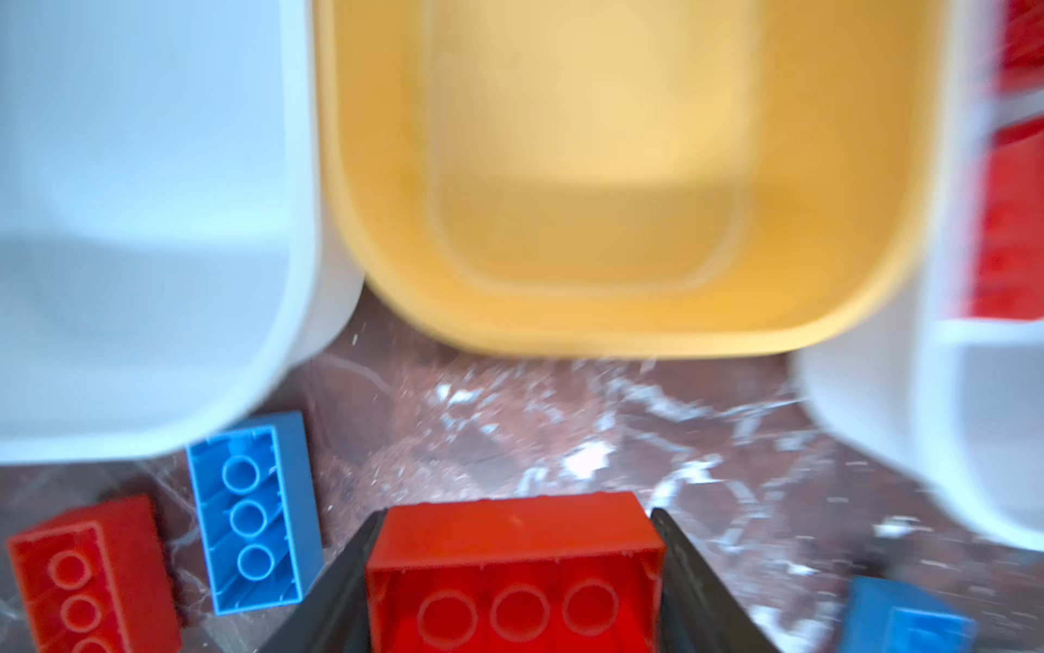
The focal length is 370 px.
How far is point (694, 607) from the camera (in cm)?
6.7
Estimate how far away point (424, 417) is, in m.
0.160
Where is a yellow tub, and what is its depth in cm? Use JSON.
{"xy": [610, 178], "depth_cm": 15.3}
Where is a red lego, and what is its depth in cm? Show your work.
Location: (516, 574)
Edges: (366, 573), (662, 573)
Size in pixels = 662 - 366 = 296 px
True size ≈ 6.0 cm
Distance from the camera = focal length · true size / size in pixels = 370 · 6.0 / 296 = 7.5 cm
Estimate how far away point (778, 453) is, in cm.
17.2
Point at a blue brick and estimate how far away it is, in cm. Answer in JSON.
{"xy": [248, 466], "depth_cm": 14.3}
